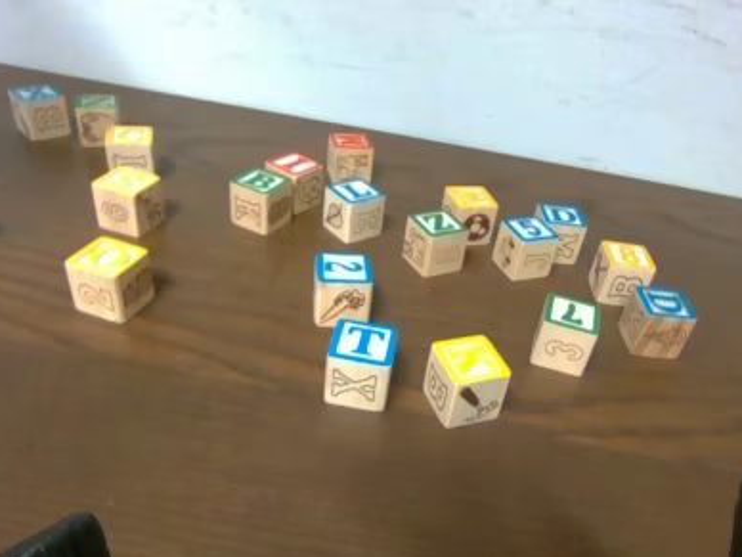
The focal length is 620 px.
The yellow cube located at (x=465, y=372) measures 4.1 centimeters across.
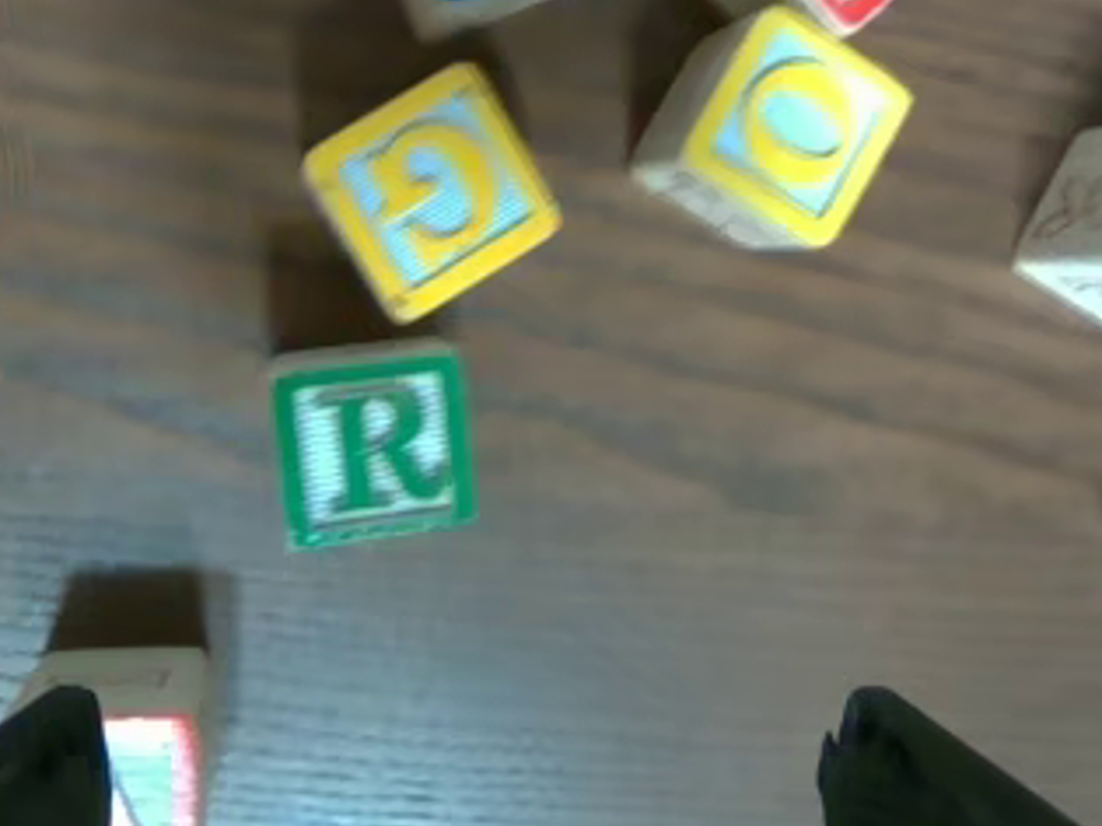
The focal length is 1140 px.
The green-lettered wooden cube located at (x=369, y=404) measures 2.9 centimeters across.
